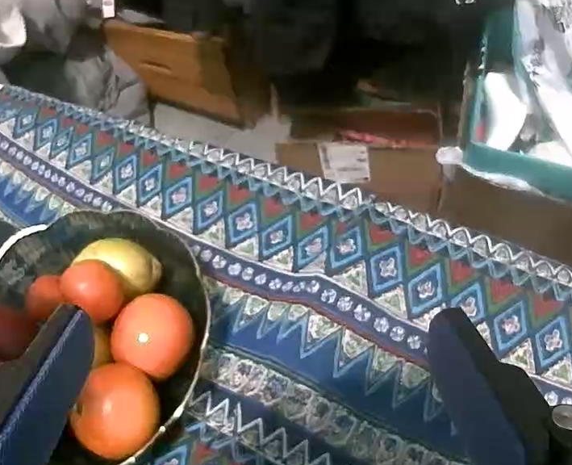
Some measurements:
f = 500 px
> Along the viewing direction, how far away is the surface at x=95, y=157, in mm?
~502 mm
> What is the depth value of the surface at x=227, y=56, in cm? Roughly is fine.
~86 cm
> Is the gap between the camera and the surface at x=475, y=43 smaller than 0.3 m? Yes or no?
no
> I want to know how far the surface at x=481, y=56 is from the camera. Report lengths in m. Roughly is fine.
~0.53 m
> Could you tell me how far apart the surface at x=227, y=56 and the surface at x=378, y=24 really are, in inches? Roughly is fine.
~13 in
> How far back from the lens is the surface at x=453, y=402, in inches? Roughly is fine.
~4 in
